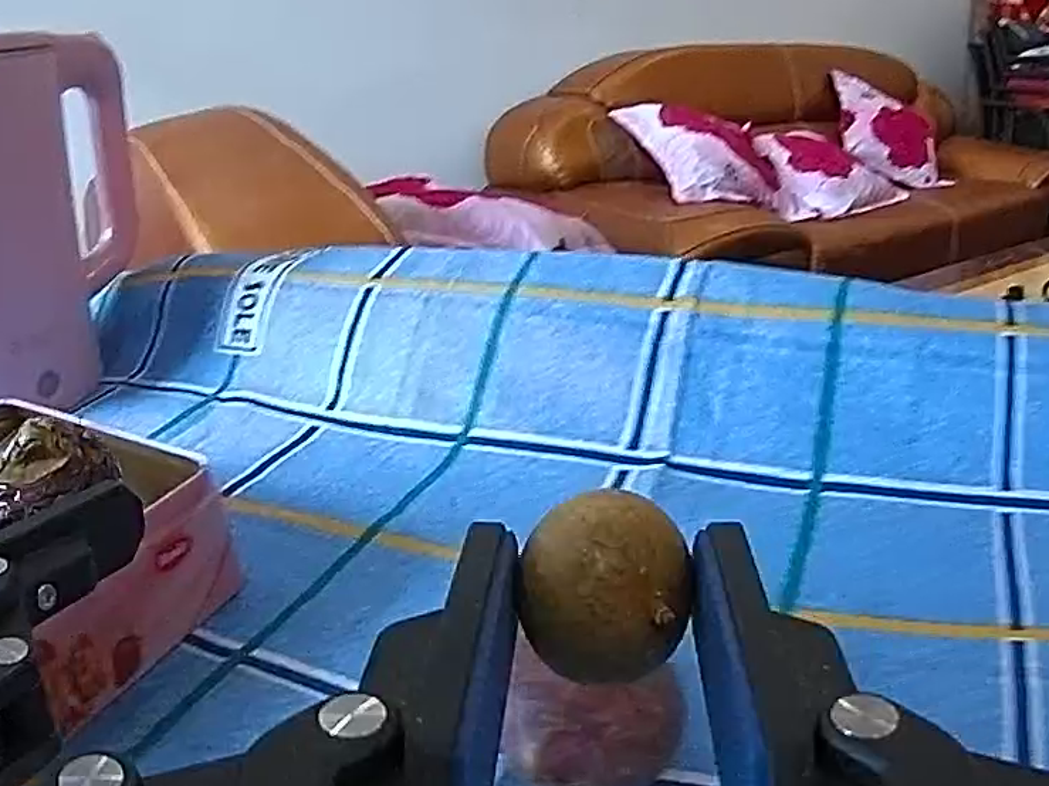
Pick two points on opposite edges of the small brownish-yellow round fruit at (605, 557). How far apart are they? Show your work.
Real size ~ 2.7 cm
Edges: (605, 490), (605, 683)
Apparent size = 683 - 490 = 193 px
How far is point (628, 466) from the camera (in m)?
0.355
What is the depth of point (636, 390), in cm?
37.6
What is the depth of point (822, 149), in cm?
257.4
